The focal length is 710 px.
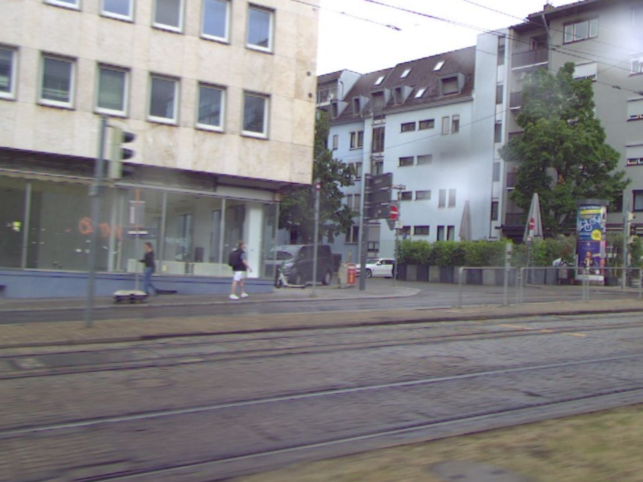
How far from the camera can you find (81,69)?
20.4 meters

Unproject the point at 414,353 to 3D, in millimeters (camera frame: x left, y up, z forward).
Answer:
(-1189, -1371, 9061)

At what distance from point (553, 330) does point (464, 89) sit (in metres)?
42.8

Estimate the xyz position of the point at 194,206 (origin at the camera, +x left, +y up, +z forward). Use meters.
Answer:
(5.18, 1.36, 29.14)

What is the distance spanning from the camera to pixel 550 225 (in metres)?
42.3

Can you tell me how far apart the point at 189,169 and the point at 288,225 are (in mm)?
46660

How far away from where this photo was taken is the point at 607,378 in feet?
24.9

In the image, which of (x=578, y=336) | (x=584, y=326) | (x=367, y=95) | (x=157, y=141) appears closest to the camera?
(x=578, y=336)

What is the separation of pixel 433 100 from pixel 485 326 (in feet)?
147

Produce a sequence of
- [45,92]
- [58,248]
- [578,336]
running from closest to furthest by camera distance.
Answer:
[578,336] → [45,92] → [58,248]

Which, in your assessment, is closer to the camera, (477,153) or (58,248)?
(58,248)

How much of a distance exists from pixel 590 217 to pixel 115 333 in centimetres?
3029

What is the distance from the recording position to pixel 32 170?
20383 mm

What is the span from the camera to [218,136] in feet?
74.2

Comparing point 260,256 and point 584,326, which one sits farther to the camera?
point 260,256

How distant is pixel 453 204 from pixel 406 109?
356 inches

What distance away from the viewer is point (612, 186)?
40245mm

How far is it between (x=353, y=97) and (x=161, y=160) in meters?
42.3

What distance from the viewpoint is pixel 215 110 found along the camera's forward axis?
2758 cm

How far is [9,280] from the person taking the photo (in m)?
20.3

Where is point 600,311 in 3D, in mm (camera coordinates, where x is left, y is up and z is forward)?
(-5757, -1408, 14692)

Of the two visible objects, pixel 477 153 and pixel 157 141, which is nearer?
pixel 157 141

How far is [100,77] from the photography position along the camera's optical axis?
20935mm
